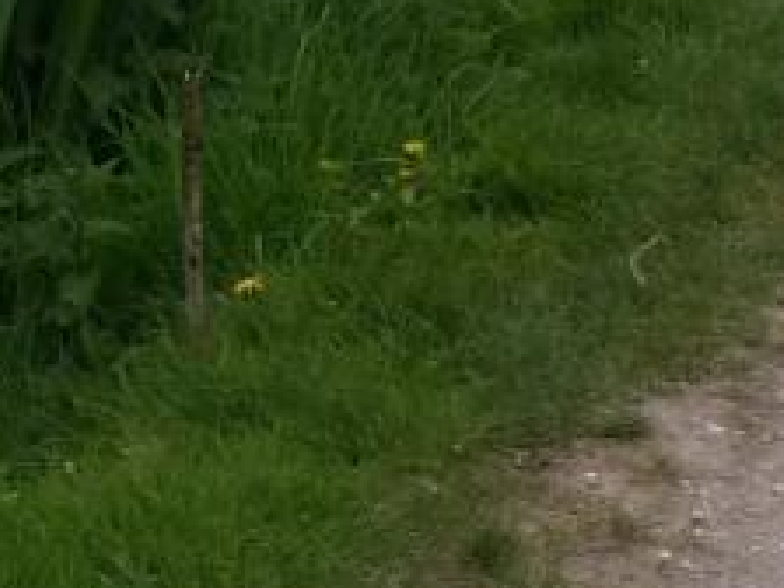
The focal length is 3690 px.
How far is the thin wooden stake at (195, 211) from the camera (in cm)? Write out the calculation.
Edges: (190, 67), (195, 325)
True span ≈ 36.1 cm
Span in pixels = √((195 − 190)² + (325 − 67)²) = 258 px
Depth = focal length × true span / span in pixels = 3690 × 36.1 / 258 = 516.3 cm
